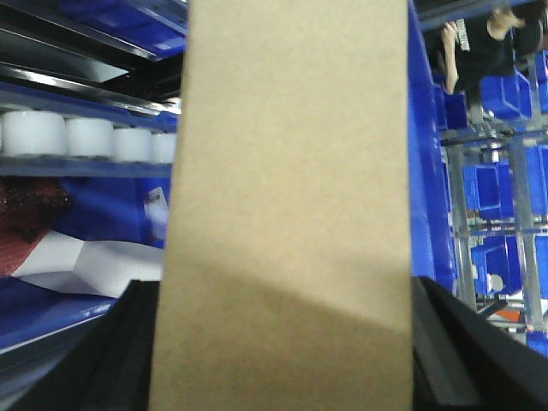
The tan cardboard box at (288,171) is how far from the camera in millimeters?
93
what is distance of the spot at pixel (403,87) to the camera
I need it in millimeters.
94
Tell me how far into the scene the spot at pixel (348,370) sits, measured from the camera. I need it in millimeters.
84
